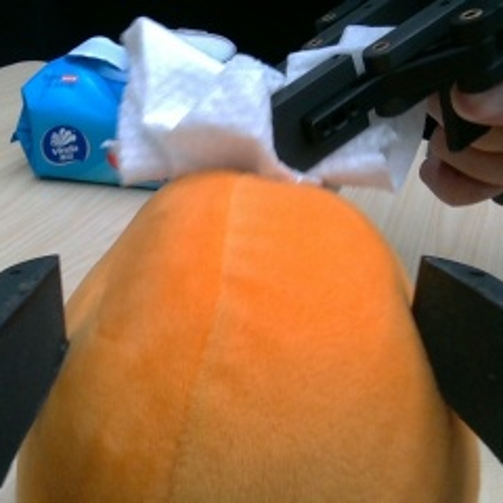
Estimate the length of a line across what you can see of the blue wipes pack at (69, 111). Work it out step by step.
Real span ≈ 9.4 cm
Edge pixels: (64, 178), (75, 48)
Span in pixels = √((75 - 64)² + (178 - 48)²) = 130 px
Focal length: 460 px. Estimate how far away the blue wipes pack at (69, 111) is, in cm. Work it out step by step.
Depth = focal length × real span / span in pixels = 460 × 9.4 / 130 = 33.3 cm
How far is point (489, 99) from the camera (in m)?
0.130
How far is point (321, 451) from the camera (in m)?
0.071
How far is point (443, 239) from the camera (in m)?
0.295
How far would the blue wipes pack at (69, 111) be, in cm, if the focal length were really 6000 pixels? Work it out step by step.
Depth = focal length × real span / span in pixels = 6000 × 9.4 / 130 = 433.8 cm
